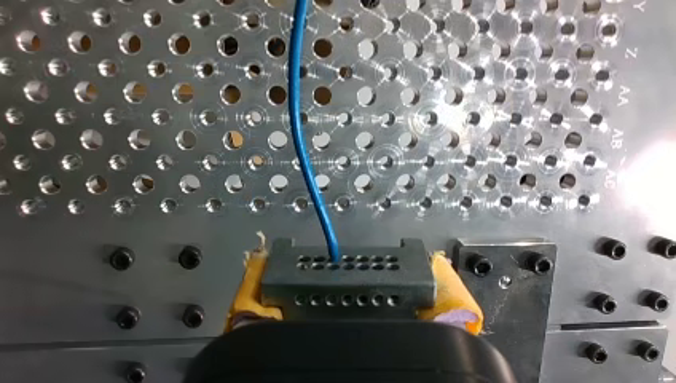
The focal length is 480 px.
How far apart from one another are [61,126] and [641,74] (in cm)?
26.3

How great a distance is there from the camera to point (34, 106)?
204 millimetres

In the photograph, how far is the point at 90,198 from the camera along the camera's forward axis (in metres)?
0.216

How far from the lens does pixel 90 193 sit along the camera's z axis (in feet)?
0.706

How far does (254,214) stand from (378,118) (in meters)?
0.073

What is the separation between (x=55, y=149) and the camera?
20.9cm

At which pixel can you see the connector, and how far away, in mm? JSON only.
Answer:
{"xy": [351, 270], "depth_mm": 116}

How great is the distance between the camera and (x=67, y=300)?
22.7cm

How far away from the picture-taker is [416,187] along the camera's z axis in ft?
0.753

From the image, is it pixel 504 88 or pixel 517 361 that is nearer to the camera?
pixel 504 88

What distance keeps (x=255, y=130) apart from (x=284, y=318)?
0.120m

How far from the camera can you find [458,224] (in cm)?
23.7

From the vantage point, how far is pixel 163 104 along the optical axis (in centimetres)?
20.9

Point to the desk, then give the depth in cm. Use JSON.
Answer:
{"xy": [493, 120], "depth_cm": 22.5}

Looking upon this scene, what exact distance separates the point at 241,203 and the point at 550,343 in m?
0.180

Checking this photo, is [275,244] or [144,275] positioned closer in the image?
[275,244]

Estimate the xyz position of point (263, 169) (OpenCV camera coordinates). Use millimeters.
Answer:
(-35, -16, 220)

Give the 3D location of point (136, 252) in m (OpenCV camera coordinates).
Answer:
(-0.095, 0.022, 0.225)

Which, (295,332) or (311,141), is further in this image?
(311,141)
